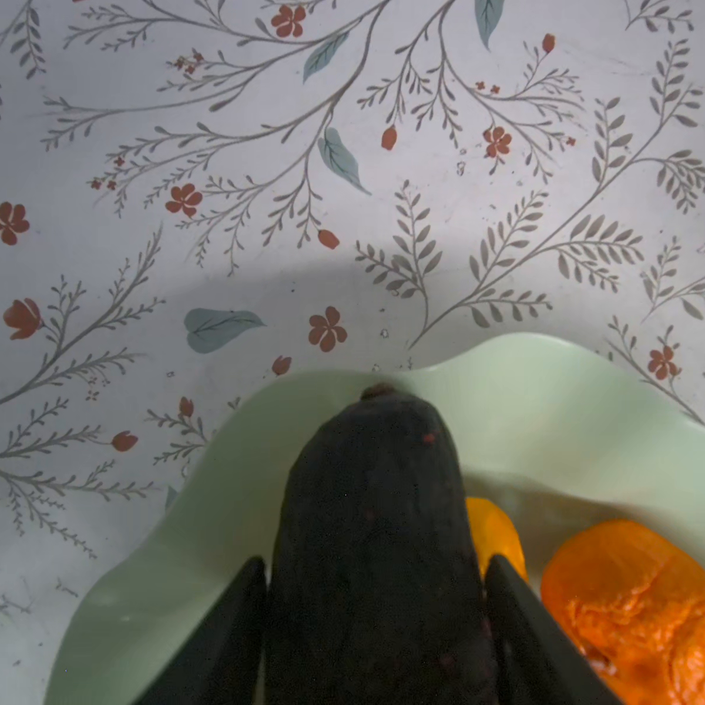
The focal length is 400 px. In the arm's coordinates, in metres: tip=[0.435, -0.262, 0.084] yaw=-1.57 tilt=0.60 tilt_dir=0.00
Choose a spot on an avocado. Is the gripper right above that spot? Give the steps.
Avocado: pixel (375, 633)
Spot straight below the gripper: (370, 581)
Error right in the image ≈ 0.000 m
Error up in the image ≈ 0.003 m
Image right, in the arm's axes = (cos(yaw), sin(yaw)) = (cos(-1.57), sin(-1.57)) = (0.001, -1.000)
Image up, in the arm's axes = (-sin(yaw), cos(yaw)) = (1.000, 0.001)
Move = error right × image right + error up × image up = 0.000 × (0.001, -1.000) + 0.003 × (1.000, 0.001) = (0.003, 0.000) m
Target = tip + move = (0.435, -0.262) + (0.003, 0.000) = (0.438, -0.262) m
Distance to move = √(0.003² + 0.000²) = 0.003 m
Lined up (within 0.02 m)? 0.003 < 0.02, so yes
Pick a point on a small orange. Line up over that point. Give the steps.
Small orange: pixel (493, 527)
Spot straight below the gripper: (370, 581)
Error right in the image ≈ 0.039 m
Error up in the image ≈ 0.003 m
Image right, in the arm's axes = (cos(yaw), sin(yaw)) = (cos(-1.57), sin(-1.57)) = (0.001, -1.000)
Image up, in the arm's axes = (-sin(yaw), cos(yaw)) = (1.000, 0.001)
Move = error right × image right + error up × image up = 0.039 × (0.001, -1.000) + 0.003 × (1.000, 0.001) = (0.003, -0.039) m
Target = tip + move = (0.435, -0.262) + (0.003, -0.039) = (0.438, -0.301) m
Distance to move = √(0.003² + (-0.039)²) = 0.039 m
Lined up before moving (within 0.02 m)? 0.039 ≥ 0.02, so no
